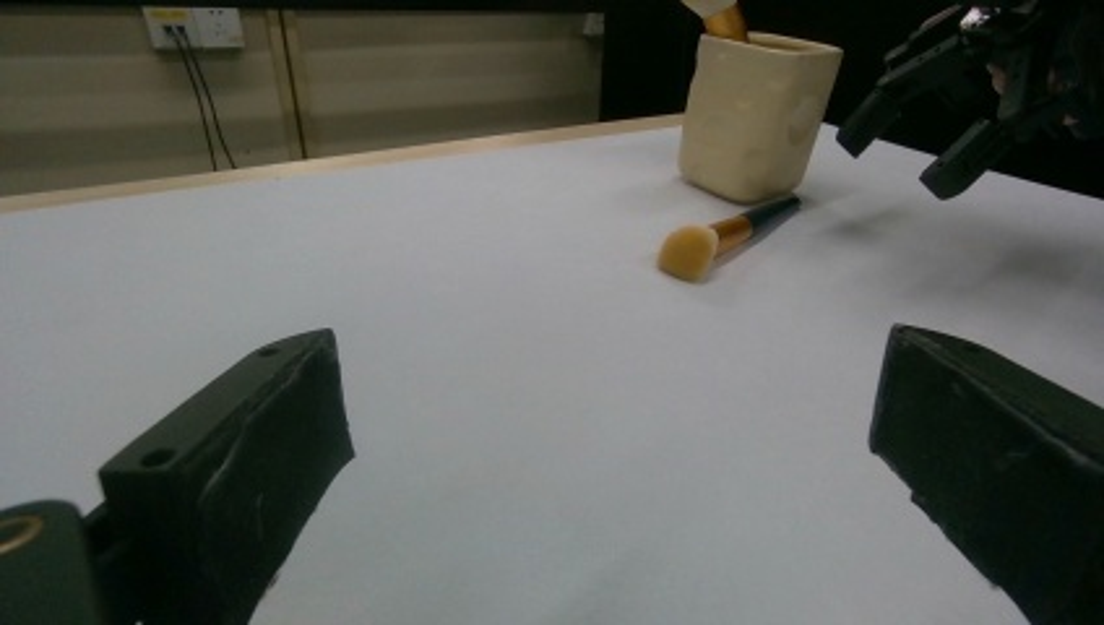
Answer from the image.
real distance the cup @ column 761, row 84 to the makeup brush @ column 696, row 243 ... 14.4 cm
the cup aperture needed ... 9.4 cm
the cup z-depth ... 37.9 cm
